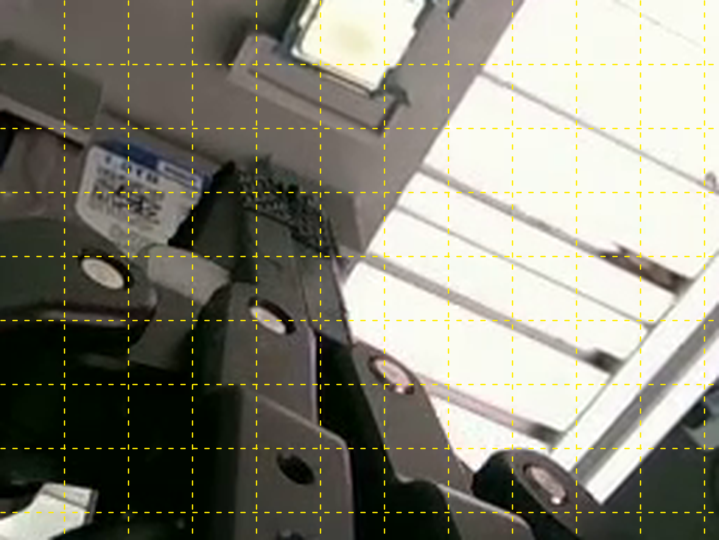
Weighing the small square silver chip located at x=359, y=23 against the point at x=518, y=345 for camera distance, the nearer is the small square silver chip located at x=359, y=23.
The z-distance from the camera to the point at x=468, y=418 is 45.3 cm.
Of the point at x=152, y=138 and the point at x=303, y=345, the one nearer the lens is the point at x=303, y=345.
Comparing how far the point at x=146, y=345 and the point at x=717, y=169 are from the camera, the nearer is the point at x=146, y=345.
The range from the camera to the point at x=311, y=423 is 11.2 cm.
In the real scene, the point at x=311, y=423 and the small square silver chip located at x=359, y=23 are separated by 24.8 cm, point to point.
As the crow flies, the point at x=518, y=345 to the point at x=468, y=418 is 3.8 cm.
